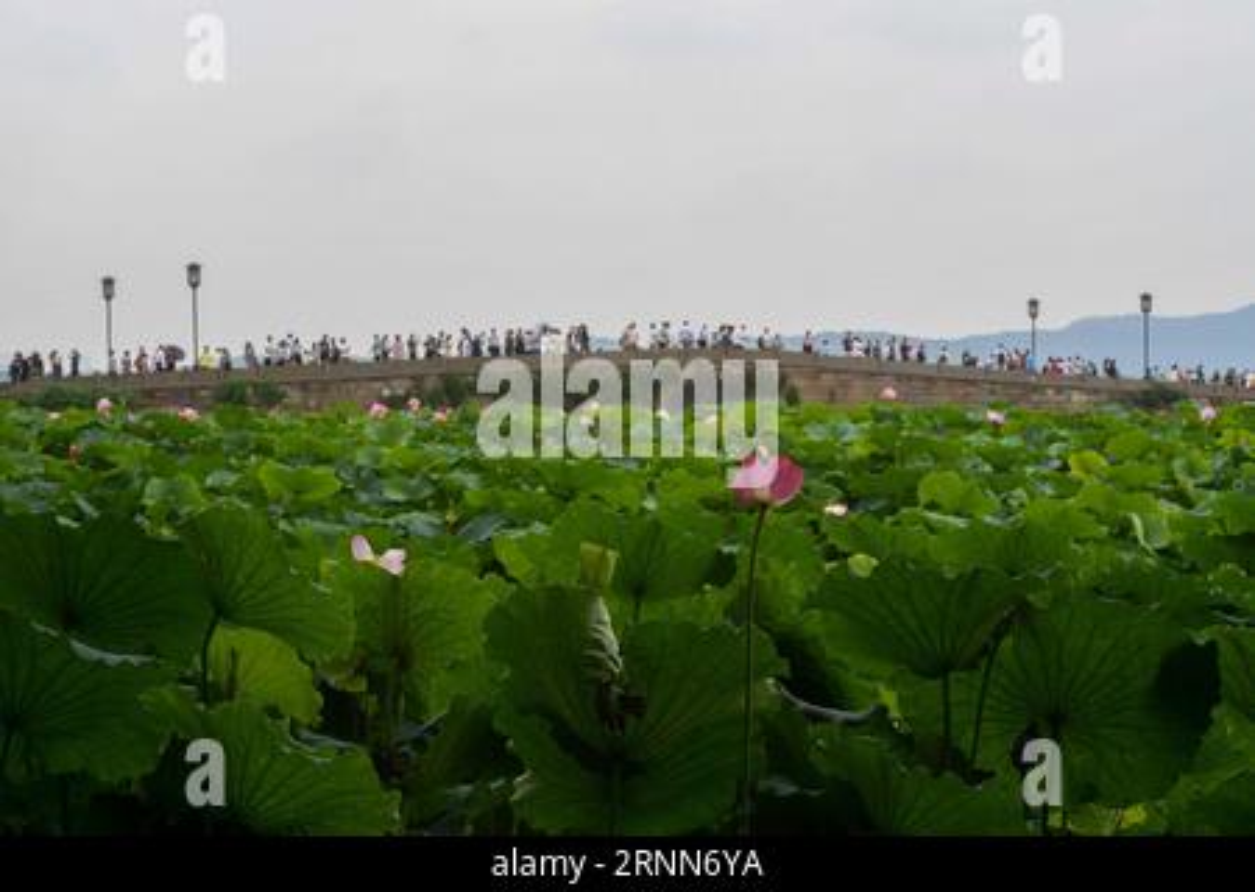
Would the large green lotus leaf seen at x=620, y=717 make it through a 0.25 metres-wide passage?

no

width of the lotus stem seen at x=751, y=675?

0.01 metres

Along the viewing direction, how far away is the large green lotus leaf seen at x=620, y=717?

4.37 metres

